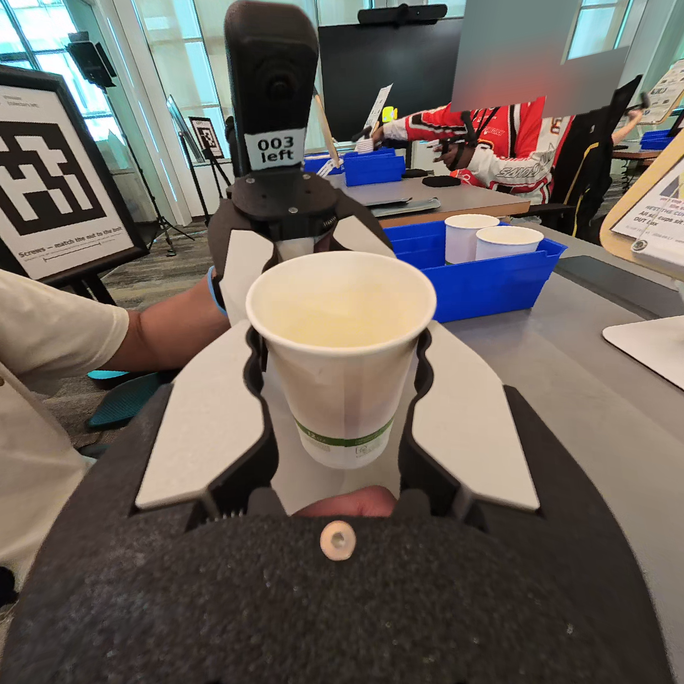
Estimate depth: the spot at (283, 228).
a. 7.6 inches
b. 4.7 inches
a. 7.6 inches

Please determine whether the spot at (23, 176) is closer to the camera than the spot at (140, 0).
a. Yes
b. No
a. Yes

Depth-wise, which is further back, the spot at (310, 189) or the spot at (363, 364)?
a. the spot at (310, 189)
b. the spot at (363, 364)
a. the spot at (310, 189)

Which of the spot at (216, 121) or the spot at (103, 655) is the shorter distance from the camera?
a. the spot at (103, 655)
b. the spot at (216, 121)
a. the spot at (103, 655)

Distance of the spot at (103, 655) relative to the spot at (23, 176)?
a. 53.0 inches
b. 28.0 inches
b. 28.0 inches

